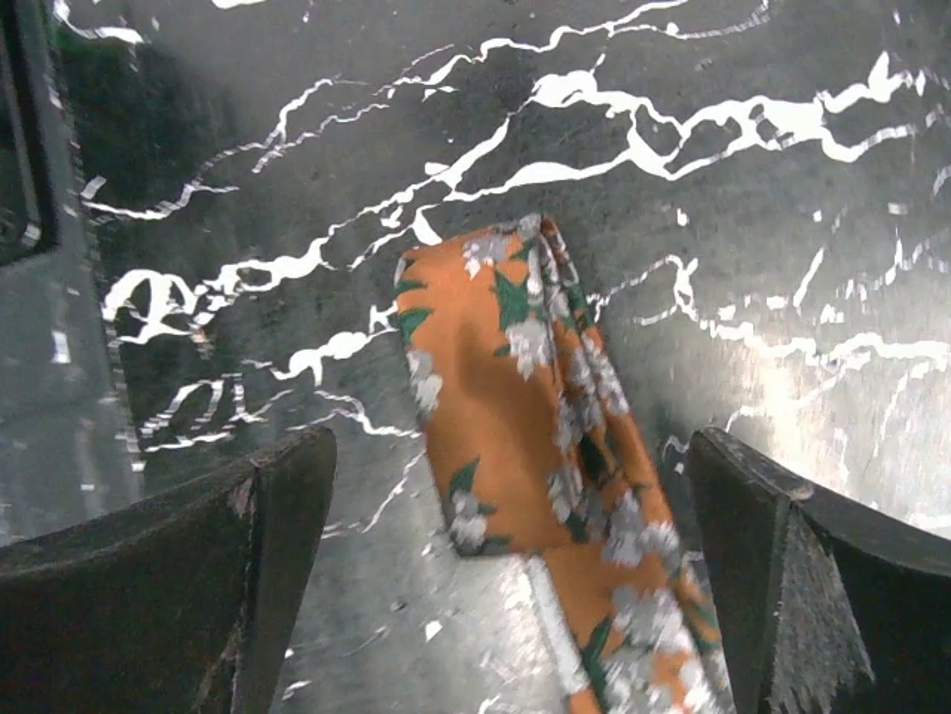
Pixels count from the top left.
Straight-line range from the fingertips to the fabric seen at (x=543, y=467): 1.8 cm.
